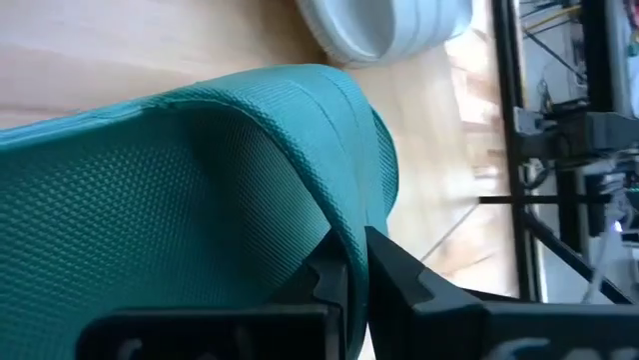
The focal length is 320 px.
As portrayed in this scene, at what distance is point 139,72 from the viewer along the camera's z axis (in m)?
0.208

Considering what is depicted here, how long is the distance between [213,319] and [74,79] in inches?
8.41

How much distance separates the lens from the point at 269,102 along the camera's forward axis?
0.080 meters

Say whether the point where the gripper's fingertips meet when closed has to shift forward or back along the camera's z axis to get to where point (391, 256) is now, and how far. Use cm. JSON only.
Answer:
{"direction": "back", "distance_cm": 3.0}

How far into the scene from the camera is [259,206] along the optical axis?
0.406ft

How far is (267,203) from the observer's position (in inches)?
4.91

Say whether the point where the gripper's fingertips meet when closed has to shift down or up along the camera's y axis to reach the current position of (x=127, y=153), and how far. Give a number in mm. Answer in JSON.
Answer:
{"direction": "up", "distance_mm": 28}

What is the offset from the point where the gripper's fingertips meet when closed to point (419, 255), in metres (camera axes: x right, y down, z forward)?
(0.113, 0.072, 0.298)

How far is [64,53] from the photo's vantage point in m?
0.183

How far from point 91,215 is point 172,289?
1.49 inches

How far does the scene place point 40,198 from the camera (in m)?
0.089

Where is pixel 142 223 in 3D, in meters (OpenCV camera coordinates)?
(-0.060, 0.013, 0.106)

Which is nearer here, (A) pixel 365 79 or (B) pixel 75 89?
(B) pixel 75 89

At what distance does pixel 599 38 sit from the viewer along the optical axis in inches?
31.50

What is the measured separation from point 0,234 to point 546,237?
0.720 meters

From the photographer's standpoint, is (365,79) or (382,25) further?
(365,79)

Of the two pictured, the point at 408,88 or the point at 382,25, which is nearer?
the point at 382,25

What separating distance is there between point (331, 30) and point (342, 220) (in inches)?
7.59

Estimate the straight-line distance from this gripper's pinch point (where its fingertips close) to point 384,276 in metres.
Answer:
0.038

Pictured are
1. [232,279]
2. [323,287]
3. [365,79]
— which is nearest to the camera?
[323,287]

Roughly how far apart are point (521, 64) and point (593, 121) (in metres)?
0.198

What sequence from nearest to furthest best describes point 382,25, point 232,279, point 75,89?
point 232,279
point 75,89
point 382,25

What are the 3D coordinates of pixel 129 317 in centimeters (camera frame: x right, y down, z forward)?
(-2.1, 1.5, 3.5)

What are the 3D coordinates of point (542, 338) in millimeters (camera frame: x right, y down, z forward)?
(25, 17, 36)

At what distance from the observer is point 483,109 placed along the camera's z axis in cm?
56.3

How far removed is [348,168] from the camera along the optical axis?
0.325 feet

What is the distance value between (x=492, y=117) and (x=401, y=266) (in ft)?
1.996
